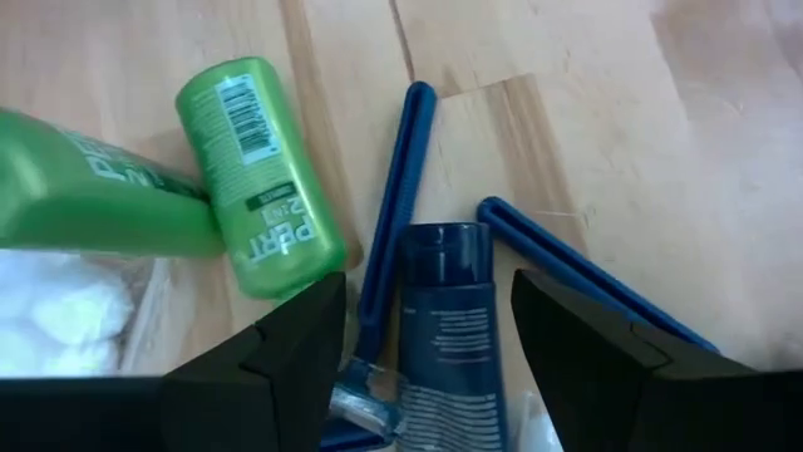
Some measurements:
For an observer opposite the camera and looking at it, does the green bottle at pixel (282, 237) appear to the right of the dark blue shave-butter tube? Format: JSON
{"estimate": "yes"}
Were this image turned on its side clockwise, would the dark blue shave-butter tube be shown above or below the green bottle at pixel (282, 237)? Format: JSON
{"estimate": "below"}
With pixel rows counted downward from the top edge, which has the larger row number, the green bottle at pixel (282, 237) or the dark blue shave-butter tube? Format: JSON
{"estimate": "the dark blue shave-butter tube"}
